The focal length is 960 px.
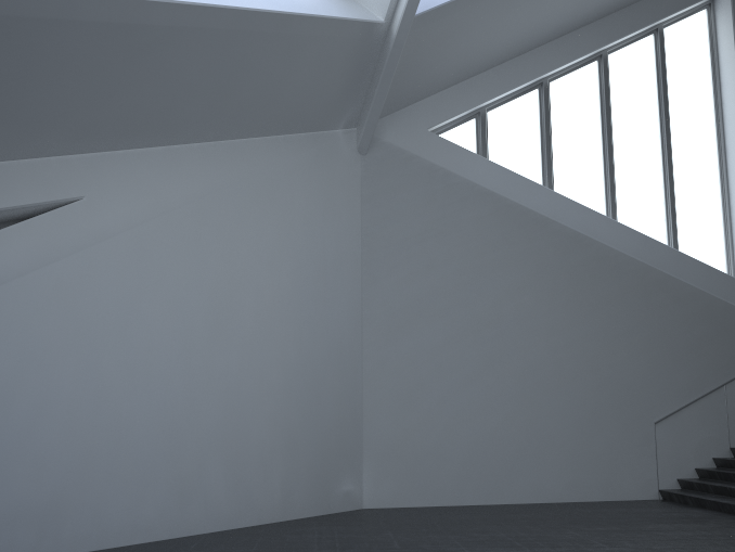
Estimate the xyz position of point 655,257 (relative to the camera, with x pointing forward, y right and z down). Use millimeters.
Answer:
(17114, 5094, -331)

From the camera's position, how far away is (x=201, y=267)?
461 inches

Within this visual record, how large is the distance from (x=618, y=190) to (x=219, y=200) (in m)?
8.66

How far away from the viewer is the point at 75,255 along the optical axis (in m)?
9.90

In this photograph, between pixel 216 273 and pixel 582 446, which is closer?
pixel 216 273

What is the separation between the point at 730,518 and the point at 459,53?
809 cm

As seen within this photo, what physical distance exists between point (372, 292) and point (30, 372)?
6.91 m

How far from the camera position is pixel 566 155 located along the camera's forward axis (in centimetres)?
1756

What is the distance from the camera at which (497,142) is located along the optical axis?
17.1 meters

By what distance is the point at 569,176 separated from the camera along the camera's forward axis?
57.4 feet

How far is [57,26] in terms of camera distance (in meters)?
8.81

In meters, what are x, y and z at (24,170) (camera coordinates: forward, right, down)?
(9.68, -3.49, -1.07)

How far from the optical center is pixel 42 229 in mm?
9642

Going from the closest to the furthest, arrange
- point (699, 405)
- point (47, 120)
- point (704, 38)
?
1. point (47, 120)
2. point (699, 405)
3. point (704, 38)

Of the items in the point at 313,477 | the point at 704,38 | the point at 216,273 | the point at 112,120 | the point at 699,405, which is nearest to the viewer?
the point at 112,120

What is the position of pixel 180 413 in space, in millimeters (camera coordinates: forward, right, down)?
(11172, -2170, 1595)

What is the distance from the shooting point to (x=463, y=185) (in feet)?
52.8

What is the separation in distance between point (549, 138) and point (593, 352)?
3.94m

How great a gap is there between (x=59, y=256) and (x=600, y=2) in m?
11.3

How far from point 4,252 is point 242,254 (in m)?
3.79

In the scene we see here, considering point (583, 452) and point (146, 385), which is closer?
point (146, 385)

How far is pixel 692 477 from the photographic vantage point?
16686 millimetres

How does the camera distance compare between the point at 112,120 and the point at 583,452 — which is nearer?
the point at 112,120
